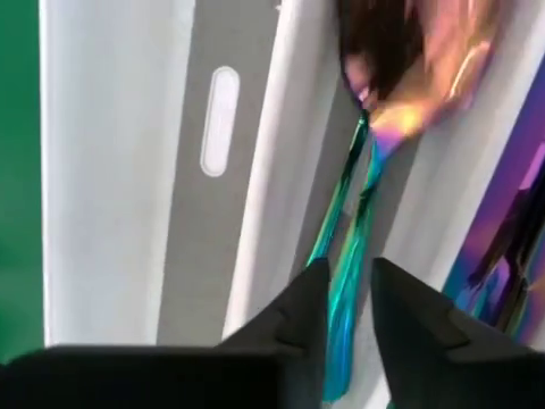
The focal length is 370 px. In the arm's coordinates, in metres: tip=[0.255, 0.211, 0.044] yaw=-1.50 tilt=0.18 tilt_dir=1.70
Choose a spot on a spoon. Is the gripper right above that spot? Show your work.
Spoon: pixel (420, 67)
Going straight down, the gripper lands at: (357, 225)
Offset right in the image ≈ 0.017 m
Offset up in the image ≈ 0.056 m
Image right, in the arm's axes = (cos(yaw), sin(yaw)) = (cos(-1.50), sin(-1.50)) = (0.071, -0.997)
Image up, in the arm's axes = (-sin(yaw), cos(yaw)) = (0.997, 0.071)
Move = offset right * image right + offset up * image up = 0.017 * (0.071, -0.997) + 0.056 * (0.997, 0.071) = (0.057, -0.013) m
Goal = tip + move = (0.255, 0.211) + (0.057, -0.013) = (0.312, 0.198) m
Distance to move = sqrt(0.057^2 + (-0.013)^2) = 0.058 m
Lined up (within 0.02 m)? 0.058 >= 0.02, so no
